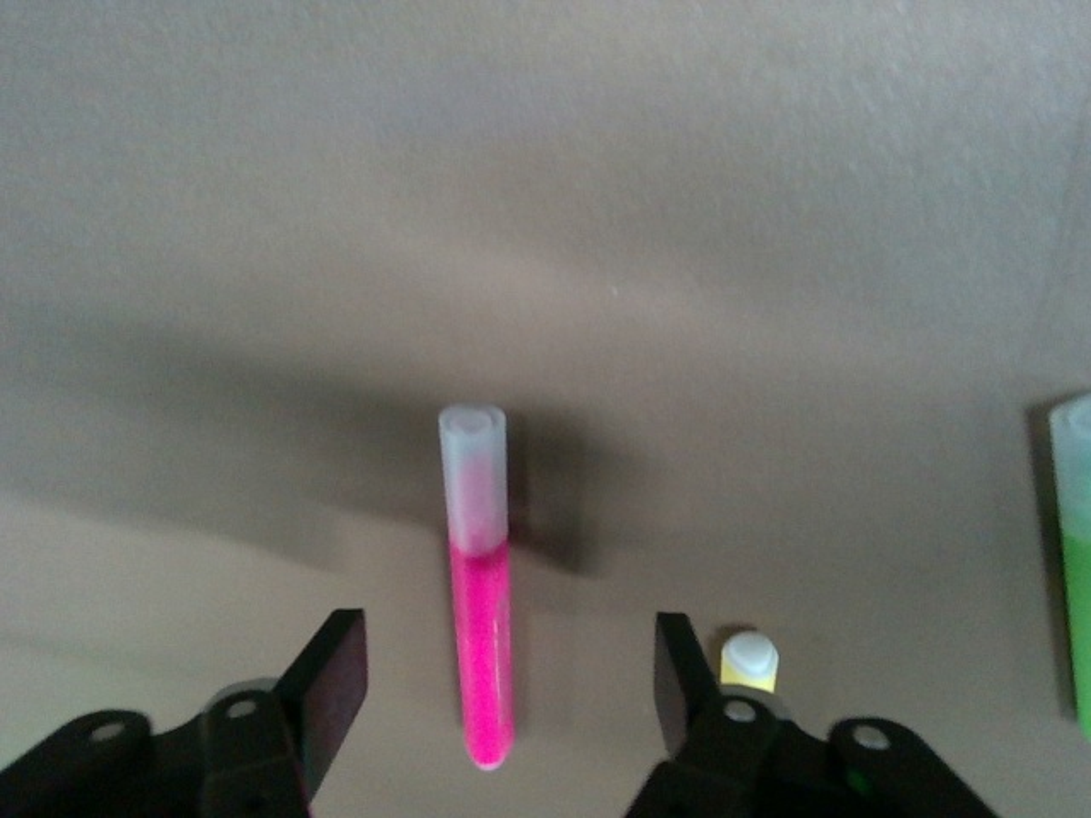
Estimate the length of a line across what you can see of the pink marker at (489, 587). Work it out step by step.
True size ≈ 1.6 cm
Edge pixels: (451, 588), (511, 587)
Size in the image = √((511 − 451)² + (588 − 587)²) = 60 px
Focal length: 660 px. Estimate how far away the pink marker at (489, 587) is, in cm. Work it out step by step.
Distance = focal length × true size ÷ size in the image = 660 × 1.6 ÷ 60 = 17.6 cm
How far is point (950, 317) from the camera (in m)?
0.140
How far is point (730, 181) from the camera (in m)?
0.128
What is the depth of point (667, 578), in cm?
18.3
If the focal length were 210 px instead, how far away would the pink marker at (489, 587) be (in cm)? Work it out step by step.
Distance = focal length × true size ÷ size in the image = 210 × 1.6 ÷ 60 = 5.6 cm
